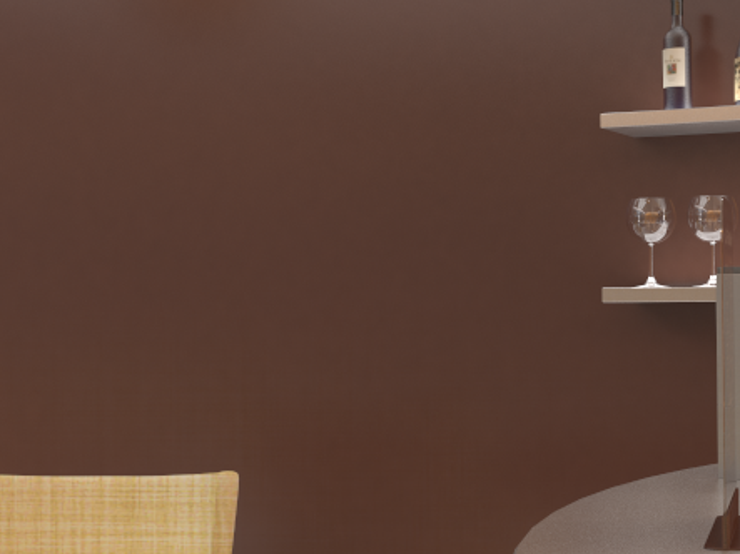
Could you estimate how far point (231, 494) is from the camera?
3.26 m

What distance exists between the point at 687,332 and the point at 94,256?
1706mm

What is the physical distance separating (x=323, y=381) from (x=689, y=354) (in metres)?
1.02

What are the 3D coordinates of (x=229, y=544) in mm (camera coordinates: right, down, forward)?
(-300, 579, 3253)

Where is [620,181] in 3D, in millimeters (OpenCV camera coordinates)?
(645, -247, 3773)

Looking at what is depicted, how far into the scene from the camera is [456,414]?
3.96 metres

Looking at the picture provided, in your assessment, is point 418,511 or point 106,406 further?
point 106,406

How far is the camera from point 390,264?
4038 mm

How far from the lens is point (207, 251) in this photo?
13.8 ft

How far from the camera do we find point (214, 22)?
421 centimetres

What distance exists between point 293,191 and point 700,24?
121 cm

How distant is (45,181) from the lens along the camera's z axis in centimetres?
434

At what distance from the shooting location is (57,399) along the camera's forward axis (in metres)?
4.32

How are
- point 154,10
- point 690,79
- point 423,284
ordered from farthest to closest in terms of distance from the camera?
point 154,10 → point 423,284 → point 690,79

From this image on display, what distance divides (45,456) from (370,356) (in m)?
1.00

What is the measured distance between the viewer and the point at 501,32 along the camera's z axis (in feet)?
12.9

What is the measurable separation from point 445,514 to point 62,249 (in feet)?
4.39

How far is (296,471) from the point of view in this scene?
4125 mm

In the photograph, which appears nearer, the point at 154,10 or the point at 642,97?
the point at 642,97

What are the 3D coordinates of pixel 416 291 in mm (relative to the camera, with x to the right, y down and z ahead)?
(128, 38, 4010)

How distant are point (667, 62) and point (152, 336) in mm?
1655

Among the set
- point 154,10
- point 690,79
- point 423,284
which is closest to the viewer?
point 690,79

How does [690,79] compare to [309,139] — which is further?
[309,139]
